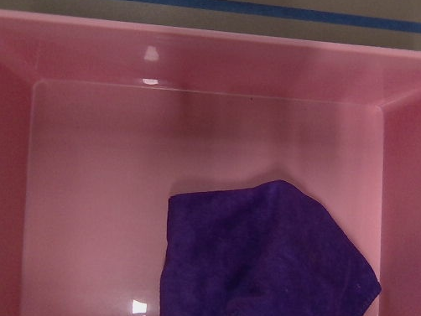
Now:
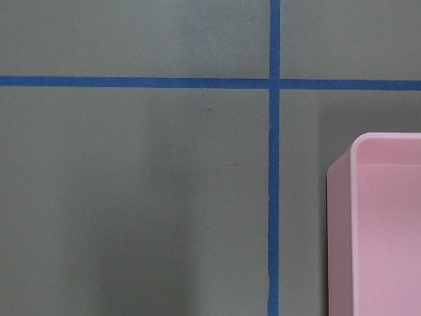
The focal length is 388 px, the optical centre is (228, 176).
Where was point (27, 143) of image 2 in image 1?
out of view
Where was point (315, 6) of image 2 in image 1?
out of view
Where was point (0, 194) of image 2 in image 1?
out of view
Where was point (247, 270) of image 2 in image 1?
out of view
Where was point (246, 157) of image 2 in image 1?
out of view
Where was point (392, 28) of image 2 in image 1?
out of view
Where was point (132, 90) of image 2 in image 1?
out of view
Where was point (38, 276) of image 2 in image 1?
out of view
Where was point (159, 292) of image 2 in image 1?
out of view
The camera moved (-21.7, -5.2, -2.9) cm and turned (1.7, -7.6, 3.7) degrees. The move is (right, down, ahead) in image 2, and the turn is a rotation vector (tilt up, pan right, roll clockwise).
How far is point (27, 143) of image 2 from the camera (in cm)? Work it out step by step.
Same point in image 1: out of view, so can't triangulate
Depth ≈ 37.3 cm
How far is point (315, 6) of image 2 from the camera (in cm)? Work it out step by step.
Same point in image 1: out of view, so can't triangulate
Depth ≈ 38.3 cm
